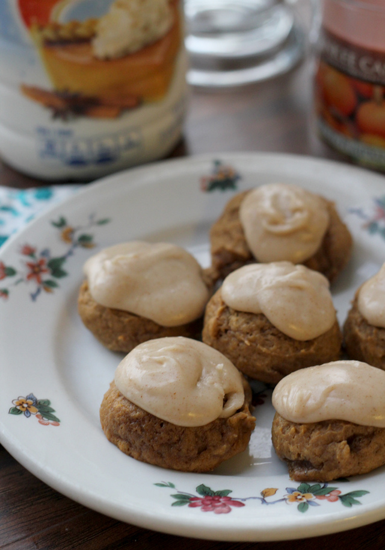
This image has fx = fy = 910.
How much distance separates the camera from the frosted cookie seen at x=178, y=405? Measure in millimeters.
295 mm
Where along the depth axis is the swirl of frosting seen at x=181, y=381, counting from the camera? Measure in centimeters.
29.9 cm
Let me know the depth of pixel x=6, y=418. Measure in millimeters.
307 mm
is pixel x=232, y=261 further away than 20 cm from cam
yes
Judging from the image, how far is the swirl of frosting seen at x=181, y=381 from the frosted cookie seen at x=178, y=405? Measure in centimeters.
0.9 cm
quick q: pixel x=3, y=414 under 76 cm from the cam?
yes
